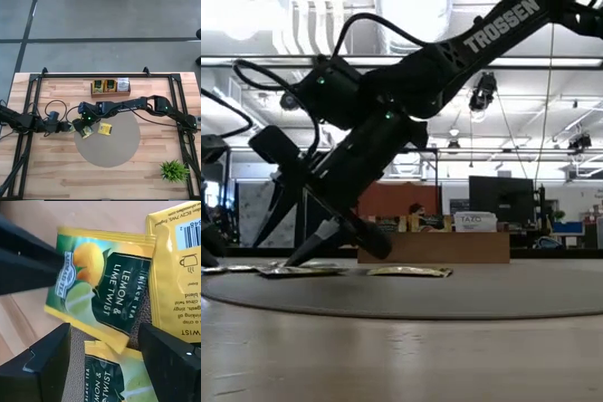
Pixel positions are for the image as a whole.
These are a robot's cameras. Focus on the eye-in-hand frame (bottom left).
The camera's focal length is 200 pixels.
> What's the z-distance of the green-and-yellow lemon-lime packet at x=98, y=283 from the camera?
5.0 in.
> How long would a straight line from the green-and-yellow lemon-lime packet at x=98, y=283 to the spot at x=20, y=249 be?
2.4 in.
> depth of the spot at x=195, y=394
2.5 in.
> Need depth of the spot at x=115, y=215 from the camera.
4.7 in.
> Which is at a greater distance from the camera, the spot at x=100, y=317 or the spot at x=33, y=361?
The spot at x=100, y=317.
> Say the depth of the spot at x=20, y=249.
5.4 in.
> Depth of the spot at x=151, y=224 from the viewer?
4.2 in.
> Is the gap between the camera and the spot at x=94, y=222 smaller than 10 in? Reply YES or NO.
YES.
